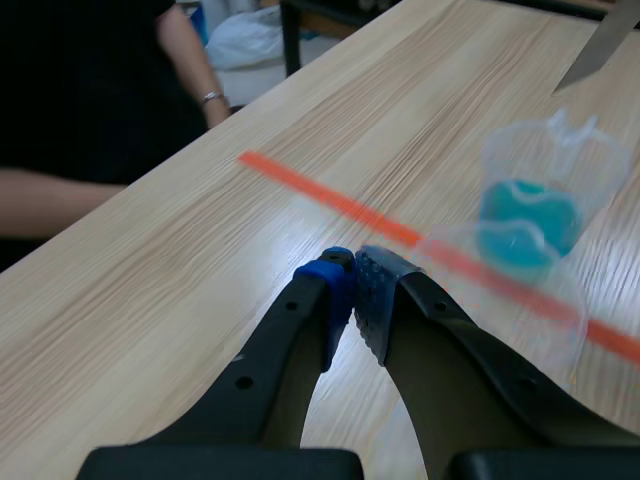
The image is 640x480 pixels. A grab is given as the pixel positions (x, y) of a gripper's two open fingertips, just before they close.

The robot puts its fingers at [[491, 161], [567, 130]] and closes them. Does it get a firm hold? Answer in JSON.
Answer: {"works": false, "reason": "slips"}

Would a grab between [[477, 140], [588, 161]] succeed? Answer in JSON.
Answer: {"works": true}

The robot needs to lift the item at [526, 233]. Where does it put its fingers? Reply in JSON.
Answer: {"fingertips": [[473, 198], [589, 229]]}

